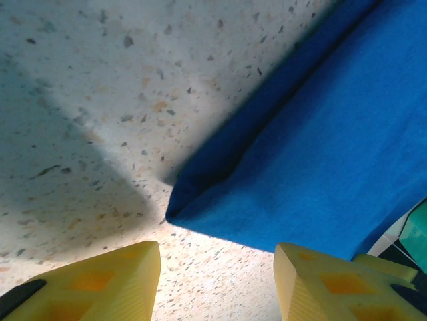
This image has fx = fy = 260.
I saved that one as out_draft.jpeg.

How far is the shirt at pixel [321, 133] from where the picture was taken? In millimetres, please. 104mm.
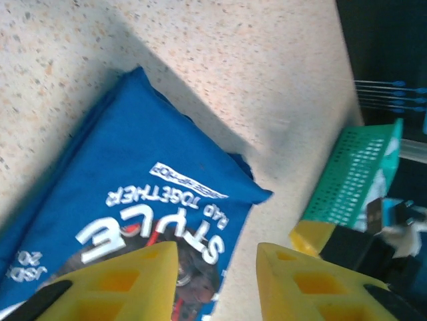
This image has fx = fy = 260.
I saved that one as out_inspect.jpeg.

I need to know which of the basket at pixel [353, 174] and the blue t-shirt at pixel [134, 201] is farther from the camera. The basket.
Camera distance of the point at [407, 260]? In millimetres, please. 228mm.
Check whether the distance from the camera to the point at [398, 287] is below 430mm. Yes.
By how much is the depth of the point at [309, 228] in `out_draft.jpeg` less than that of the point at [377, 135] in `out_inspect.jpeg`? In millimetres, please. 384mm.
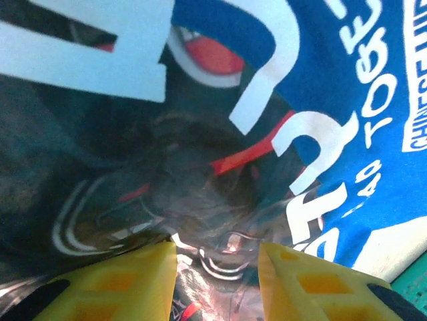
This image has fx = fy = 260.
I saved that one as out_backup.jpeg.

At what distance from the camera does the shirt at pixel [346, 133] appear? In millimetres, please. 107mm.
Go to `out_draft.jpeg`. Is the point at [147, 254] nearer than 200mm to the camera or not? Yes.
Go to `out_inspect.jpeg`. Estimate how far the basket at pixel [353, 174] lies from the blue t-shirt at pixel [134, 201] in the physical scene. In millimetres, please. 481mm.
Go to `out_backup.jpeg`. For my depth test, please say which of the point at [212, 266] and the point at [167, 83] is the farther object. The point at [212, 266].
